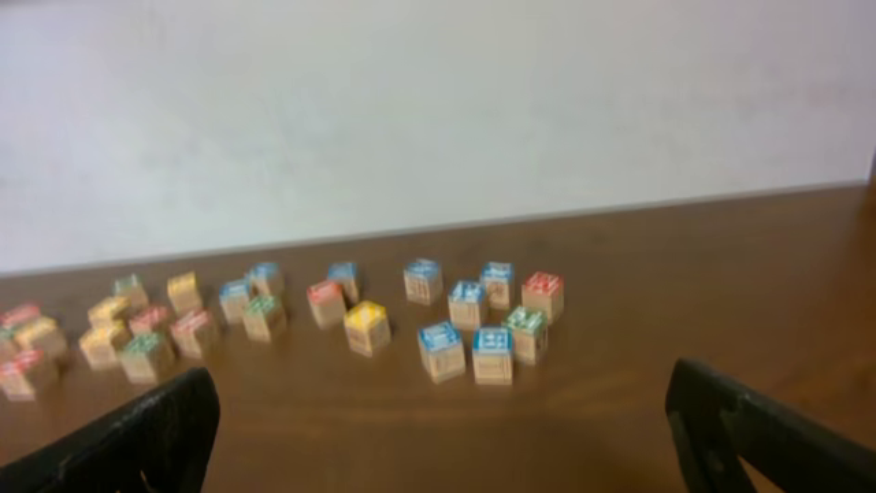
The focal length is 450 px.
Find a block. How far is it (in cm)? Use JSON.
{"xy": [442, 354], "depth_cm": 35.5}
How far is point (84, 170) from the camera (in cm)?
61.3
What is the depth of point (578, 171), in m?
0.606
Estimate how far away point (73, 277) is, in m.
0.659
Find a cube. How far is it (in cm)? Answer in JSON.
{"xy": [366, 323], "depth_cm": 39.8}
